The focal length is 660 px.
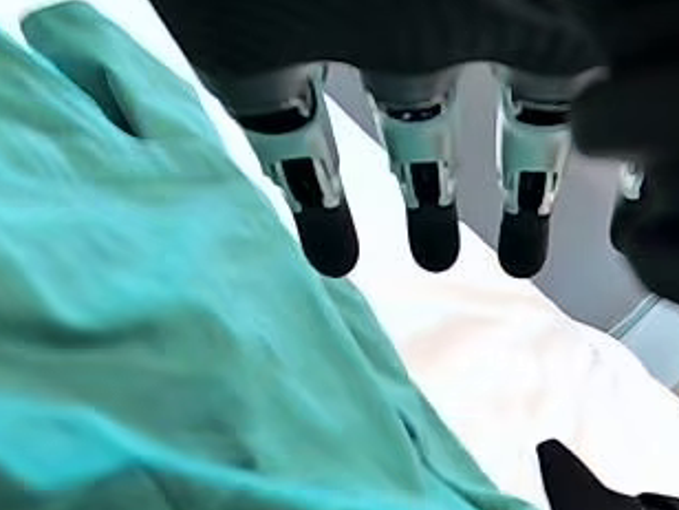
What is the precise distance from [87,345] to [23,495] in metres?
0.06

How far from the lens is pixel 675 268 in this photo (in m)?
0.06

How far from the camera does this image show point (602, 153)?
0.07m

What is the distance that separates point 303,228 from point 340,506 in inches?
3.46

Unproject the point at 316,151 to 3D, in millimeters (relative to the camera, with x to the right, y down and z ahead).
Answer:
(-4, -22, 150)

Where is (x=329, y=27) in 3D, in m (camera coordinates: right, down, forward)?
(-0.001, -0.028, 0.090)

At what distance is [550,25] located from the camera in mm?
76

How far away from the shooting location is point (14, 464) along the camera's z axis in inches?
7.05

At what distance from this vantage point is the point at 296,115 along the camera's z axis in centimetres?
13.0

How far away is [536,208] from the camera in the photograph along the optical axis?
172 mm

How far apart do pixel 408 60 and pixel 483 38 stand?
0.45 inches

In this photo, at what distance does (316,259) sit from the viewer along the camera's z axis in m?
0.18

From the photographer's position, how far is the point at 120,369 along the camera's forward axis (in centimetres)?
22.3

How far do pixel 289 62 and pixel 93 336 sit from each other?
0.509 ft

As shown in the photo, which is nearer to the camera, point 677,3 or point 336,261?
point 677,3

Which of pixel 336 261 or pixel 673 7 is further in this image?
pixel 336 261

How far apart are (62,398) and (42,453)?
0.02m

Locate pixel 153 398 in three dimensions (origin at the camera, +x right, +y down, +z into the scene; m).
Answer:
(-0.057, 0.046, 0.220)

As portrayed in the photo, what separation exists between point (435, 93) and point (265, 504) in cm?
12.3

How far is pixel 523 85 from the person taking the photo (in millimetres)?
134
